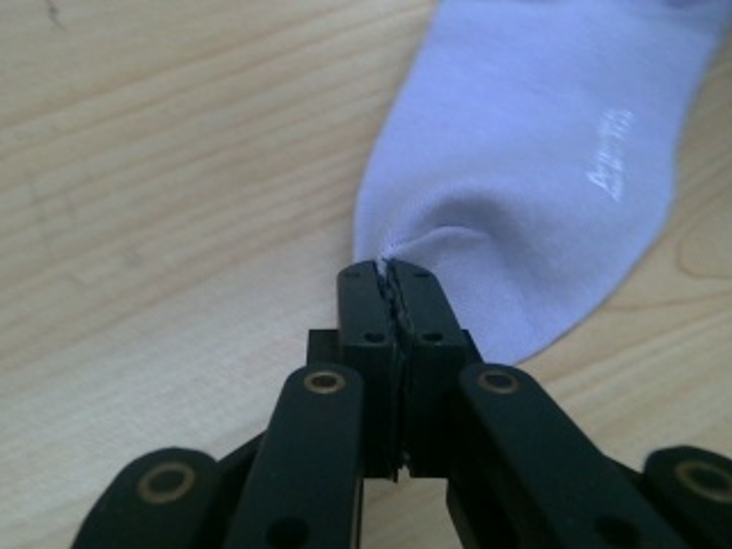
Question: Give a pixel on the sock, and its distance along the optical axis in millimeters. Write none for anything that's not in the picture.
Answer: [534, 147], 150 millimeters

